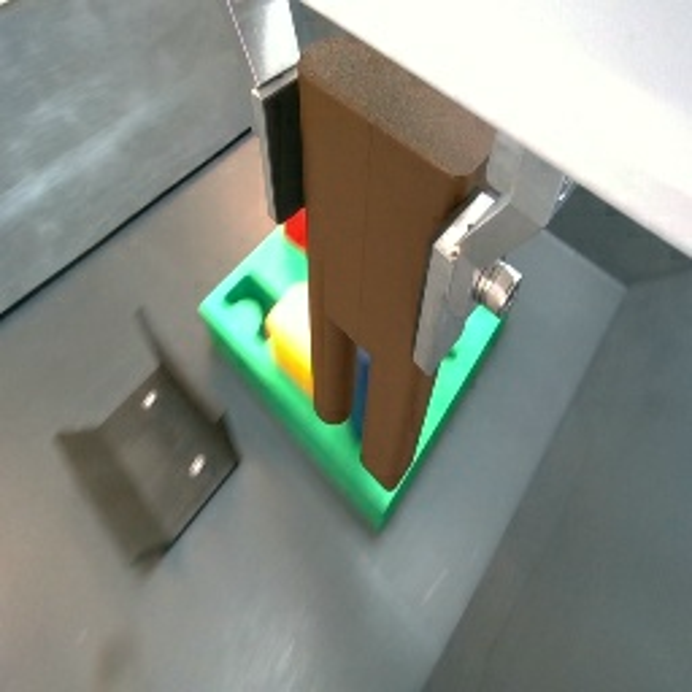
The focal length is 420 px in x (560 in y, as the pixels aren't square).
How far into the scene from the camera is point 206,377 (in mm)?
435

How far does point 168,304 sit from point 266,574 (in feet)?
0.829

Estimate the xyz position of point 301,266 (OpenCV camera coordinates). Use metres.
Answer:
(-0.038, -0.062, 0.435)

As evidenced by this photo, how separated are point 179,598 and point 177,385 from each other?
14.4 cm

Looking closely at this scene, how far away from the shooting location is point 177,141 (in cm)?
55.3

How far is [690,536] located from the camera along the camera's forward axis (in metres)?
0.271

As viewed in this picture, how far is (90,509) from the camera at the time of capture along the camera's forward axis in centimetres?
37.6

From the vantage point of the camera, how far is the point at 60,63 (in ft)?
1.592

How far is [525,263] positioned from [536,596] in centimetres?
30.2

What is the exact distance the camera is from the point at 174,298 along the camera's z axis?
1.570 feet

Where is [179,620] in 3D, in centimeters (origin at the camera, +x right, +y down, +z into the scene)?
(-12.8, 16.7, 33.8)

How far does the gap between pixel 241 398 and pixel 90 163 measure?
29.6 centimetres

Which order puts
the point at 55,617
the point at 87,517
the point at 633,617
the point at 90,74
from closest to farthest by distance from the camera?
1. the point at 633,617
2. the point at 55,617
3. the point at 87,517
4. the point at 90,74

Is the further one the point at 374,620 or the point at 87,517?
the point at 87,517

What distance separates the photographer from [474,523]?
1.228 feet

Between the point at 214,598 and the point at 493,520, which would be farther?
the point at 493,520

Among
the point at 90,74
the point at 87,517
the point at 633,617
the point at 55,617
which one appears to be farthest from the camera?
the point at 90,74

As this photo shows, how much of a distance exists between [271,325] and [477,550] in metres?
0.228

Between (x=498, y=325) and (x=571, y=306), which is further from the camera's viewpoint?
(x=571, y=306)

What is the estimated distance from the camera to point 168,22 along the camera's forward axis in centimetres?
55.0

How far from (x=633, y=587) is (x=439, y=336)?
245 millimetres

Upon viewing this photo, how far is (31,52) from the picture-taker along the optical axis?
1.541ft

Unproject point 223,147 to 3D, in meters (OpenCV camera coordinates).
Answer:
(-0.161, -0.209, 0.588)
